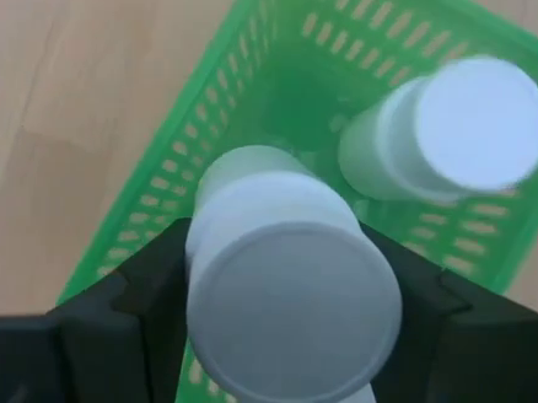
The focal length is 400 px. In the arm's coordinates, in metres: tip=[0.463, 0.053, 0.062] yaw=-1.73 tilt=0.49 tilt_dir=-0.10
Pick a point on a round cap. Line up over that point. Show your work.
Round cap: at (294, 309)
Spot straight below the gripper: (260, 248)
Error right in the picture ~ 0.003 m
Error up in the picture ~ -0.009 m
Picture right, in the arm's axes = (cos(yaw), sin(yaw)) = (cos(-1.73), sin(-1.73)) = (-0.159, -0.987)
Picture up, in the arm's axes = (-sin(yaw), cos(yaw)) = (0.987, -0.159)
Move = error right * picture right + error up * picture up = 0.003 * (-0.159, -0.987) + (-0.009) * (0.987, -0.159) = (-0.009, -0.002) m
New position = tip + move = (0.463, 0.053) + (-0.009, -0.002) = (0.454, 0.051) m
Distance to move = sqrt((-0.009)**2 + (-0.002)**2) = 0.009 m
Lined up to begin with (within 0.02 m)? 0.009 < 0.02, so yes
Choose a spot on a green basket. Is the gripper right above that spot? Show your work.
Green basket: at (340, 27)
Spot straight below the gripper: (260, 248)
Error right in the picture ~ 0.034 m
Error up in the picture ~ 0.083 m
Picture right, in the arm's axes = (cos(yaw), sin(yaw)) = (cos(-1.73), sin(-1.73)) = (-0.159, -0.987)
Picture up, in the arm's axes = (-sin(yaw), cos(yaw)) = (0.987, -0.159)
Move = error right * picture right + error up * picture up = 0.034 * (-0.159, -0.987) + 0.083 * (0.987, -0.159) = (0.077, -0.047) m
New position = tip + move = (0.463, 0.053) + (0.077, -0.047) = (0.540, 0.006) m
Distance to move = sqrt(0.077**2 + (-0.047)**2) = 0.090 m
Lined up (within 0.02 m)? 0.090 >= 0.02, so no
